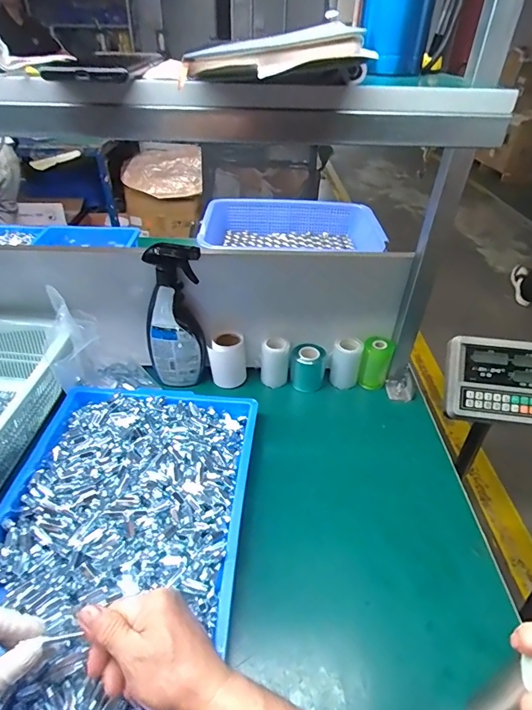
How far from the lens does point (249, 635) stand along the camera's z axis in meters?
0.438

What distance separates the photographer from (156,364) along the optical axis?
0.710m

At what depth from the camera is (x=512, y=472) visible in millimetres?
1566

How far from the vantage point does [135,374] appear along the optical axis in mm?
734

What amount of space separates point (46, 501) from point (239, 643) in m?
0.279

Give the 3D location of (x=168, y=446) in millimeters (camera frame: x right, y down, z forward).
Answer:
(-130, 122, 554)

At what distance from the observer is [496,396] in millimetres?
878

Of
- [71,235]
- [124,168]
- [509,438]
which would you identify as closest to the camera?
[71,235]

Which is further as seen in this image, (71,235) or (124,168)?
(124,168)

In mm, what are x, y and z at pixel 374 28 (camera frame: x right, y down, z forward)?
(125, -378, 482)

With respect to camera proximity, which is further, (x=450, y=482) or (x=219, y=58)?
(x=450, y=482)

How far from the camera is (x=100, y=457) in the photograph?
0.551m

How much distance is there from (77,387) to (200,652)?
435 millimetres

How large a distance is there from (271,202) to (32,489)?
29.29 inches

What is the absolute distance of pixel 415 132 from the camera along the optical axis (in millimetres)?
408

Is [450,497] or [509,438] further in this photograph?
[509,438]

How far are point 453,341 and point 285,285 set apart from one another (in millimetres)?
441

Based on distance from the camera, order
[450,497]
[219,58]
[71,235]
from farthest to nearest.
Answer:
[71,235]
[450,497]
[219,58]

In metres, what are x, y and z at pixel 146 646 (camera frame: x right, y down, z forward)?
(-0.094, 0.230, 0.328)

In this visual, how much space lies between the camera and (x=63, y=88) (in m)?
0.381

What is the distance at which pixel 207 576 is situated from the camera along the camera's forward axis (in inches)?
17.57

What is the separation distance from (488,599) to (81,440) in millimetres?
530

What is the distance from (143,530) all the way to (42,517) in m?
0.122
